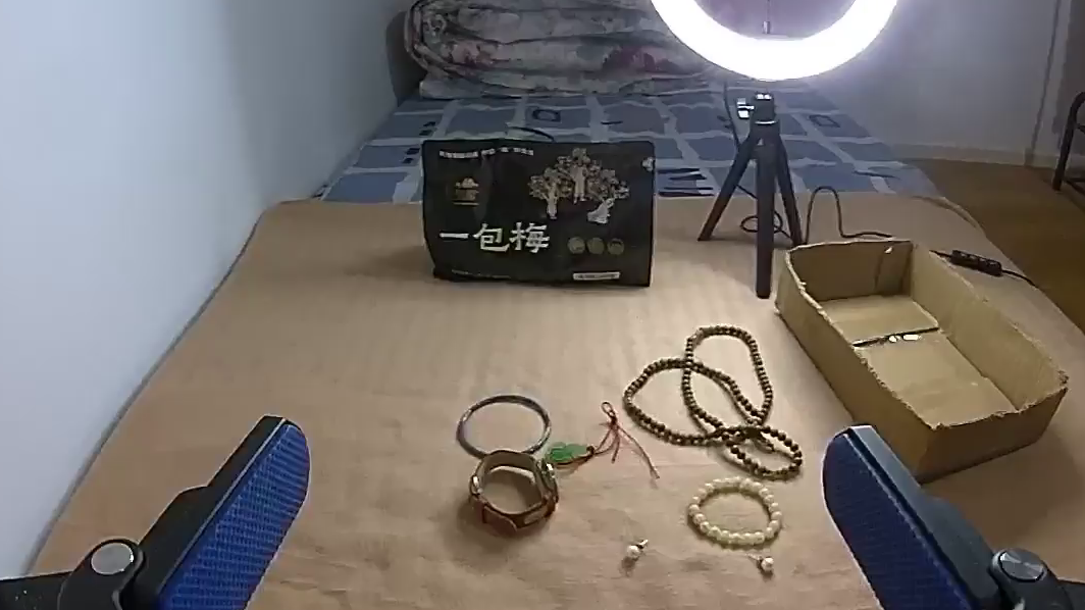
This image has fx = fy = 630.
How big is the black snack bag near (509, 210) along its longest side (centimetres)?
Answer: 23.2 centimetres
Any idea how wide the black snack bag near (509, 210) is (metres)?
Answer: 0.143 metres
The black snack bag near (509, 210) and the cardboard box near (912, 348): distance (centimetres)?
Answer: 41.7 centimetres
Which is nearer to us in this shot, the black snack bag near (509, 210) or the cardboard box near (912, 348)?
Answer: the cardboard box
